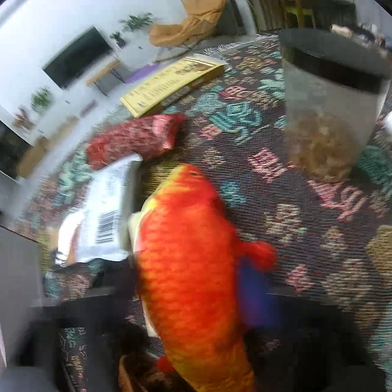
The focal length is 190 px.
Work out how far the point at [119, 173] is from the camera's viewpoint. 201 millimetres
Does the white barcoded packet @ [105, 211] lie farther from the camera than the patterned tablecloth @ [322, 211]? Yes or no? yes
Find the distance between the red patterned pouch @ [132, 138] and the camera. 216 millimetres
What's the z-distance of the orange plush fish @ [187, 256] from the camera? 101 millimetres
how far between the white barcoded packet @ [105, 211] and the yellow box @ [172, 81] 270 millimetres
